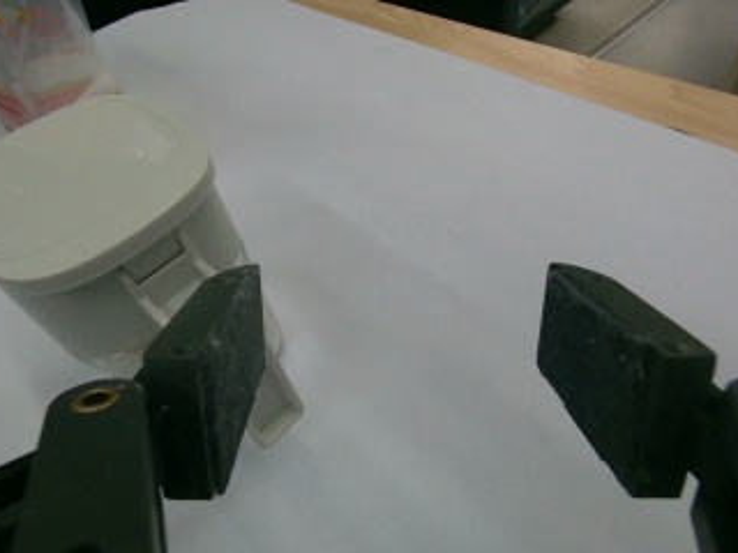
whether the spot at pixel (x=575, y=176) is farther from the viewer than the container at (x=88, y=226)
Yes.
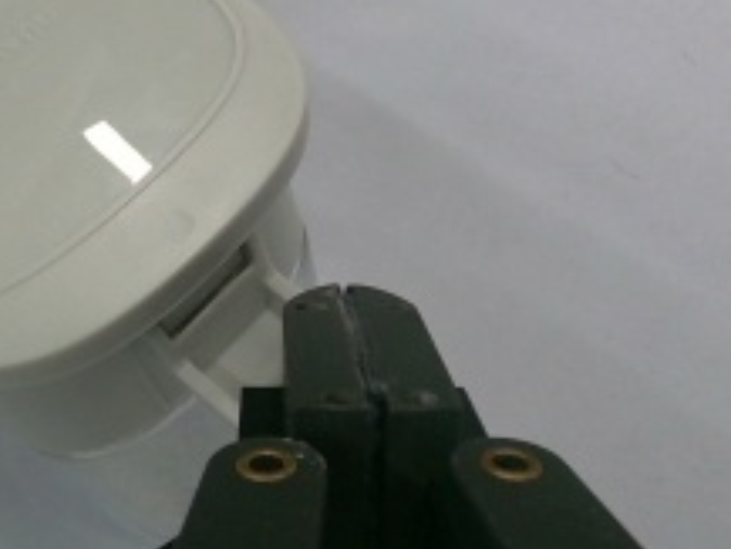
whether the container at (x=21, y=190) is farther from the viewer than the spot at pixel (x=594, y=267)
No.
